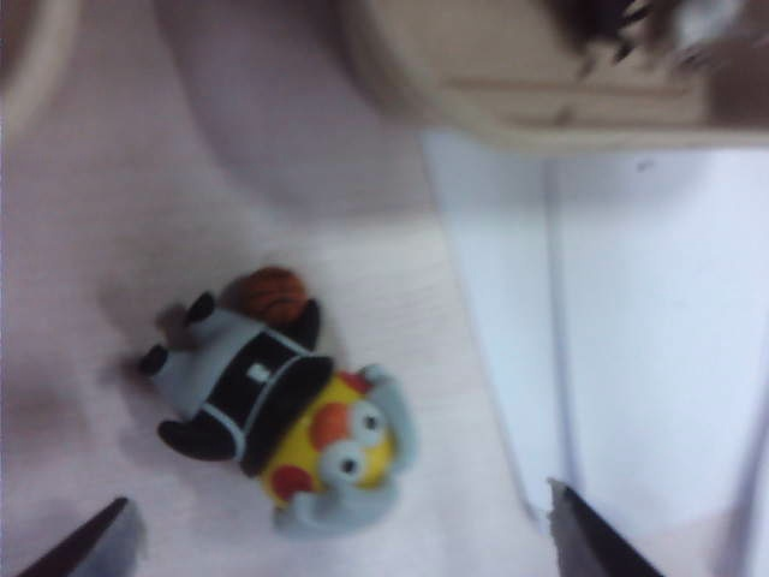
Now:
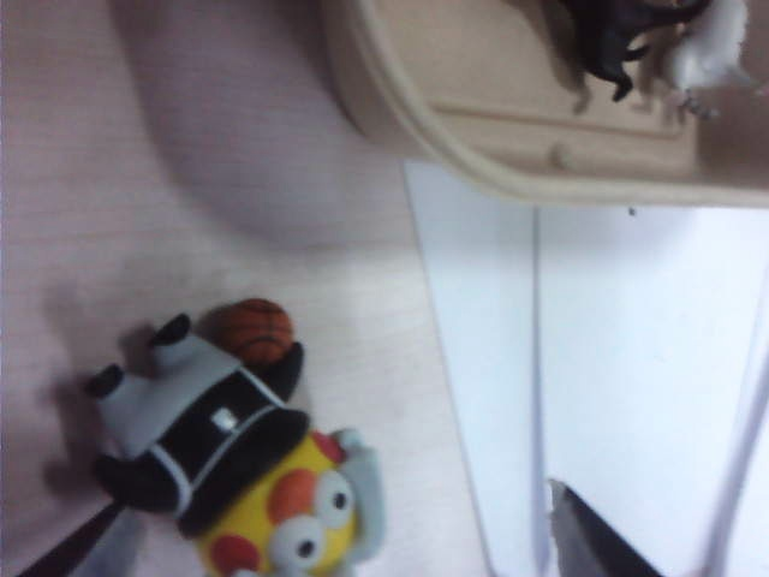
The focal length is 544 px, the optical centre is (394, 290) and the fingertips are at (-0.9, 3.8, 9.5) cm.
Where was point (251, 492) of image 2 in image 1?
[293, 428]
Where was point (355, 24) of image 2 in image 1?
[362, 15]
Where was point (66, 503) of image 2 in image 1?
[140, 466]
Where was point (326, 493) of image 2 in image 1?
[357, 419]
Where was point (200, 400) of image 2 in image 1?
[235, 361]
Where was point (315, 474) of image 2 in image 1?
[345, 405]
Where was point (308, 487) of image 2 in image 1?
[341, 416]
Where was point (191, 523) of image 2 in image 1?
[250, 463]
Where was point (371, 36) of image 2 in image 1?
[374, 24]
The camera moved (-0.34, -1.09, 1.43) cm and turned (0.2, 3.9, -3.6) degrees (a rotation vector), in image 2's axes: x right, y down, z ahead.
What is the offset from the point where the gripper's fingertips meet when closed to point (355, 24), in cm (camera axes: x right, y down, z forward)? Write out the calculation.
In image 1: (362, 15)
Lens distortion: small
With the camera's turn undone = (362, 15) rotated by (-0.2, -3.9, 3.6) degrees = (342, 13)
Parallax in x = 342 - 355 = -13 px
Pixels from centre = 342 - 394 = -52 px
Depth = (focal length × move right - pixels from centre × move ahead) / parallax = (544 × (-0.34) - (-52) × 1.43) / (-13) = (-184.96 - (-74.36)) / (-13) = -110.6 / (-13) = 8.5 cm
Right of the camera = (x - centre x) × depth / focal length = (355 - 394) × 8.5 / 544 = -0.6 cm
Down from the camera = (y - centre y) × depth / focal length = (24 - 290) × 8.5 / 544 = -4.2 cm
From the fingertips = (right, down, depth) - fingertips = (-0.6, -4.2, 8.5) - (-0.9, 3.8, 9.5) = (0.3, -8.0, -1.0) cm
Between the fingers? no
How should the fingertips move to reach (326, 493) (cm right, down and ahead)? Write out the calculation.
In image 1: (357, 419)
Lens distortion: small
With the camera's turn undone = (357, 419) rotated by (-0.2, -3.9, 3.6) degrees = (311, 418)
Parallax in y = 418 - 493 = -75 px
Pixels from centre = 418 - 290 = 128 px
Depth = (focal length × move down - pixels from centre × move ahead) / parallax = (544 × (-1.09) - 128 × 1.43) / (-75) = (-592.96 - 183.04) / (-75) = -776 / (-75) = 10.3 cm
Right of the camera = (x - centre x) × depth / focal length = (326 - 394) × 10.3 / 544 = -1.3 cm
Down from the camera = (y - centre y) × depth / focal length = (493 - 290) × 10.3 / 544 = 3.8 cm
From the fingertips = (right, down, depth) - fingertips = (-1.3, 3.8, 10.3) - (-0.9, 3.8, 9.5) = (-0.4, 0.0, 0.8) cm
Between the fingers? maybe
